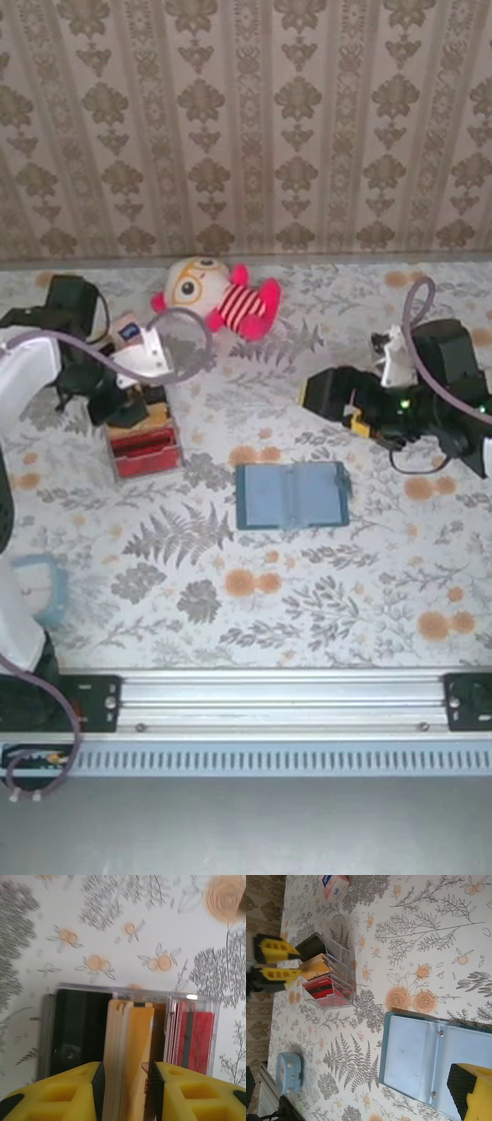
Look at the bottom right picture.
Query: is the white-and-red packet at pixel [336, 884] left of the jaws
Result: Yes.
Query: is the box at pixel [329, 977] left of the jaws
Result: Yes.
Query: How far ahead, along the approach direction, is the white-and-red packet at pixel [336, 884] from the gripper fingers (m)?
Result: It's 0.358 m.
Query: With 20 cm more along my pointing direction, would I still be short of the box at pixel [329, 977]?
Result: Yes.
